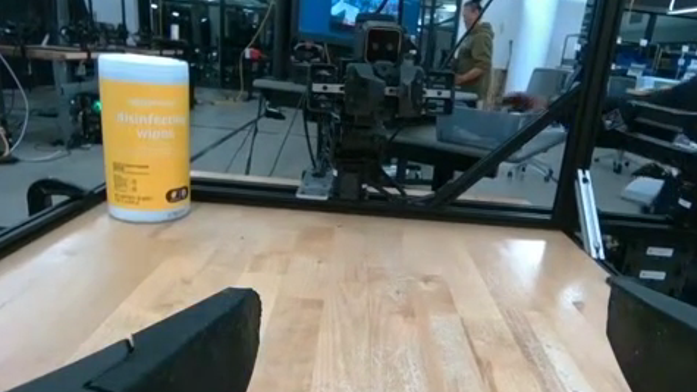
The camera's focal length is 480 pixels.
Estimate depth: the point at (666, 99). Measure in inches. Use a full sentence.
From the lens, the point at (666, 99) is about 31.2 in away.
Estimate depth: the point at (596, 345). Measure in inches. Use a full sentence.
From the lens, the point at (596, 345) is about 17.1 in away.
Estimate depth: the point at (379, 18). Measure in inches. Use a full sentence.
From the lens, the point at (379, 18) is about 25.4 in away.
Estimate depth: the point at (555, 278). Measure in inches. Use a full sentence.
From the lens, the point at (555, 278) is about 22.8 in away.
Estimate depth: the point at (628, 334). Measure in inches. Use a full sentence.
From the lens, the point at (628, 334) is about 3.6 in away.
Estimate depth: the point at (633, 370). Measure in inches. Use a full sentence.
From the lens, the point at (633, 370) is about 3.5 in away.
